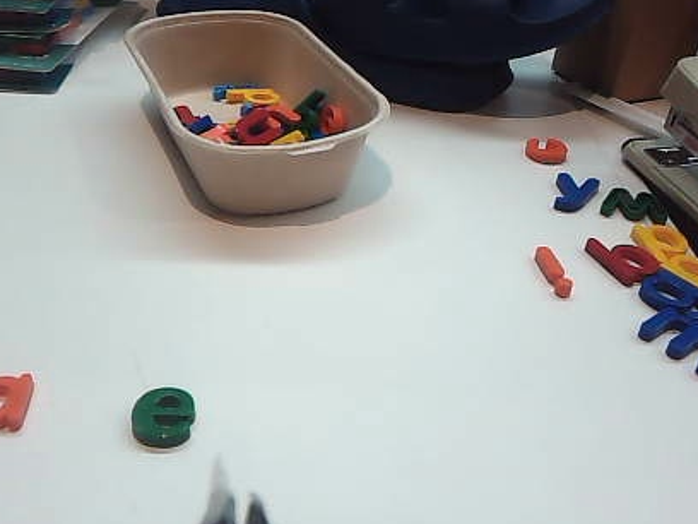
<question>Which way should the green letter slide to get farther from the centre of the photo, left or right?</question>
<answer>Left.</answer>
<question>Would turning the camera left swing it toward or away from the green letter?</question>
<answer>Toward.</answer>
